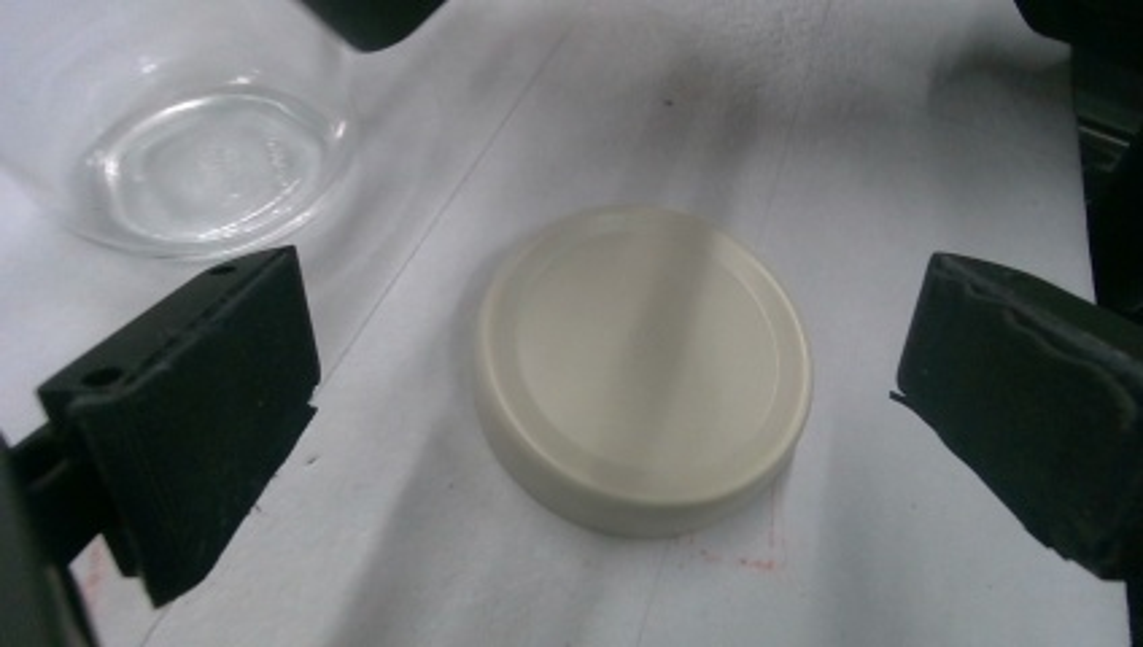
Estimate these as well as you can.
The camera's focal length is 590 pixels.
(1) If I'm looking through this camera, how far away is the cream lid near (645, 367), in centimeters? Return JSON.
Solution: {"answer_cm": 13.7}
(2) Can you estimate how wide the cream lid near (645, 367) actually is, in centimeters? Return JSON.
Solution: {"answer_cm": 8.1}
